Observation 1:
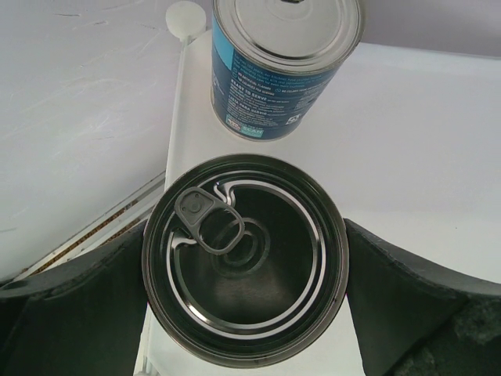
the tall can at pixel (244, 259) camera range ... 126 millimeters
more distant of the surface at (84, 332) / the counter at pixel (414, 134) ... the counter at pixel (414, 134)
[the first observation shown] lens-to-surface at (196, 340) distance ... 111 millimeters
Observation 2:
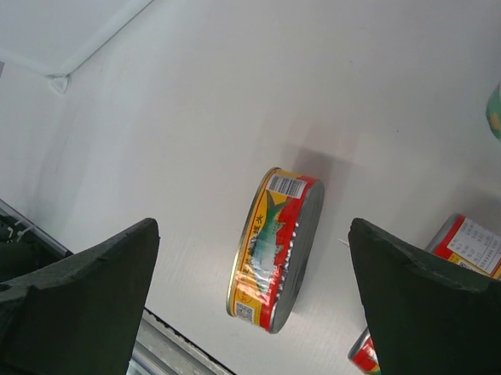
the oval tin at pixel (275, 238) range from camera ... 270 millimeters
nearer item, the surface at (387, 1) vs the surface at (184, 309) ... the surface at (387, 1)
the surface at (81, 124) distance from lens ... 485 millimeters
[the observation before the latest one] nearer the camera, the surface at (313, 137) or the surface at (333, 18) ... the surface at (333, 18)
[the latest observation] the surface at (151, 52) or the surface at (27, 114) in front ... the surface at (151, 52)
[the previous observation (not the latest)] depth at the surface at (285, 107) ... 196 millimeters
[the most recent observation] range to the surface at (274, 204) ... 276 millimeters
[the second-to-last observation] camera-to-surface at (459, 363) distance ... 64 millimeters
